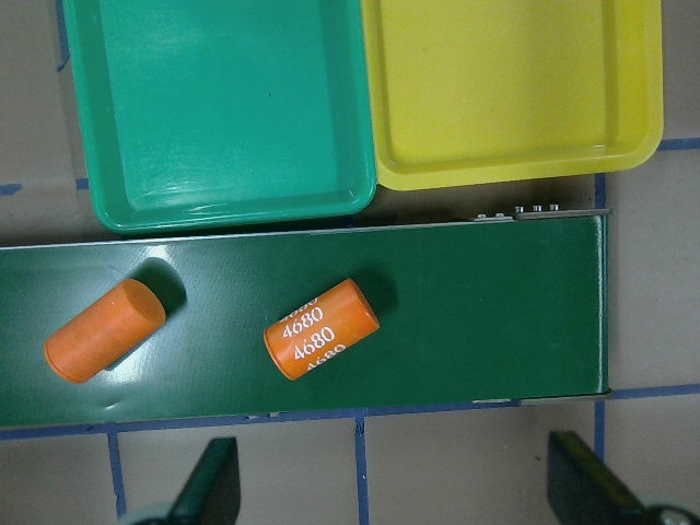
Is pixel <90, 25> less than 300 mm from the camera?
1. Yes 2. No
2
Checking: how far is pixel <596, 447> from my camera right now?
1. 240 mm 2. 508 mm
2
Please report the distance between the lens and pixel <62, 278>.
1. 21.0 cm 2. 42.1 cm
2
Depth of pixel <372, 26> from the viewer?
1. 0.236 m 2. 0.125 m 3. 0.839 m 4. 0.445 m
4
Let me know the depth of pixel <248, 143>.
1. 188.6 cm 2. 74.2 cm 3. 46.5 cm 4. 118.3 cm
3
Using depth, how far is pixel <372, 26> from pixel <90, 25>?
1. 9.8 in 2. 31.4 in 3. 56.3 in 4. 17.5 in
1
